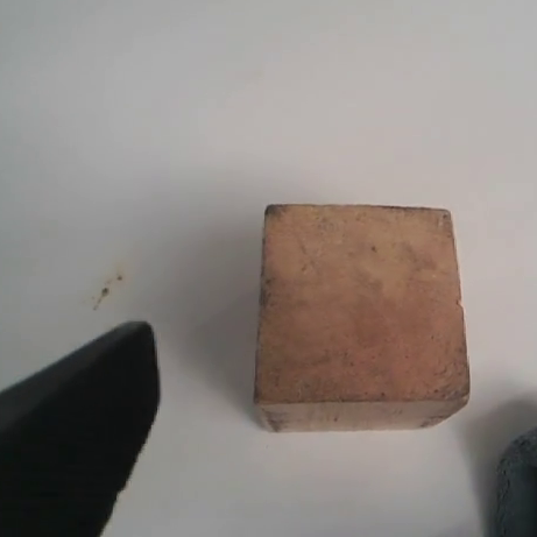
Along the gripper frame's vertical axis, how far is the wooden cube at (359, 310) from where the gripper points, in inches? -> The TCP, moving up or down in the gripper's own frame to center on the wooden cube at (359, 310), needs to go 1.2 inches down.
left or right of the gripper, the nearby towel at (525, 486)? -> In the photo, the nearby towel at (525, 486) is found to the right of the gripper.
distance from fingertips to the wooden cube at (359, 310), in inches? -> The gap from the gripper tips to the wooden cube at (359, 310) is around 3.9 inches.
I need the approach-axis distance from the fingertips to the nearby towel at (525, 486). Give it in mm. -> The fingertips would draw even with the nearby towel at (525, 486) after a forward move of 96 millimeters.
